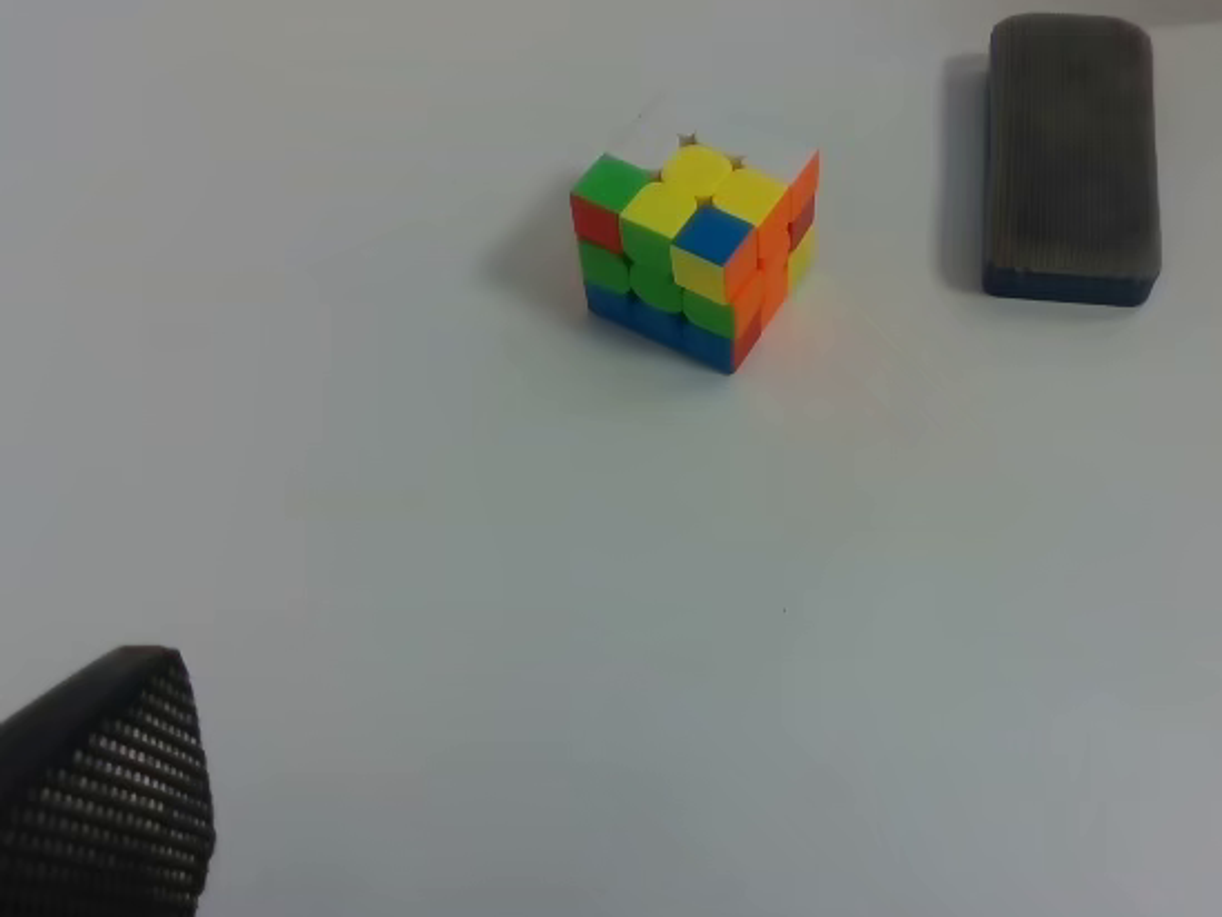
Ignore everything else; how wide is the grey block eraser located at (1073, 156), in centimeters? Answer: Something like 4.8 cm.
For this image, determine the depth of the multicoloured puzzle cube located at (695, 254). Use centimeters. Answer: Close to 32.6 cm.
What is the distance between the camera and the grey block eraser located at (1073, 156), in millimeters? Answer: 385 mm.
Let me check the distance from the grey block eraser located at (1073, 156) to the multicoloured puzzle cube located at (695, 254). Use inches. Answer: It comes to 5.0 in.
